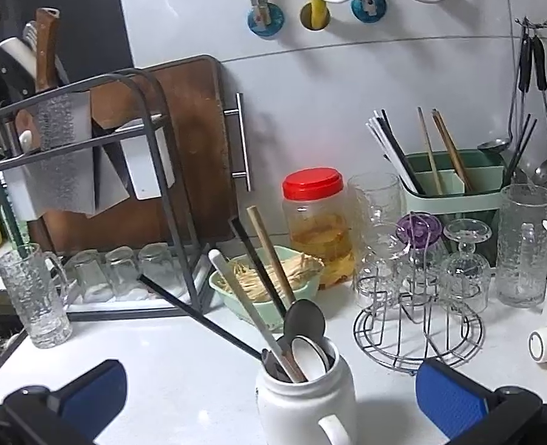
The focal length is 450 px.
1. the camera and the spot at (179,333) less than 20 in apart? (Y/N)
N.
2. how far apart the spot at (475,166) and the spot at (302,181)
11.1 in.
3. So how far away from us is the spot at (475,166) in this picture?
26.2 in.
4. Which object lies further away from the lens, the spot at (146,213) or the spot at (305,267)?
The spot at (146,213).
5. Is the spot at (343,370) out past 24 in from the camera? (Y/N)
N.
6. How far is the spot at (92,272) from where the picture was taken?
29.3 in.
7. What is the depth value of the spot at (302,181)?
26.2 in.
8. how far apart the spot at (305,267) and the spot at (146,213)
11.6 in.
